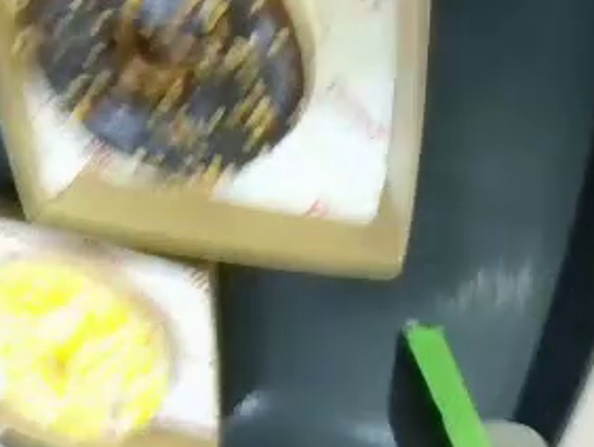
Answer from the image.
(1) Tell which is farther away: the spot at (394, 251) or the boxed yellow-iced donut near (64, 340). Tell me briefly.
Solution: The more distant is the boxed yellow-iced donut near (64, 340).
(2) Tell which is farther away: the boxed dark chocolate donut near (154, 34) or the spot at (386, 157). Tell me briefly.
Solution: The more distant is the spot at (386, 157).
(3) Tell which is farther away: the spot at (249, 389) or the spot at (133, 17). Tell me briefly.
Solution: The more distant is the spot at (249, 389).
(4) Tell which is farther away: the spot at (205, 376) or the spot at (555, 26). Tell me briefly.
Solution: The more distant is the spot at (205, 376).
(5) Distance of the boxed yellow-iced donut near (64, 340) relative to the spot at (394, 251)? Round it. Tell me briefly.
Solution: Straight line: 0.15 metres.
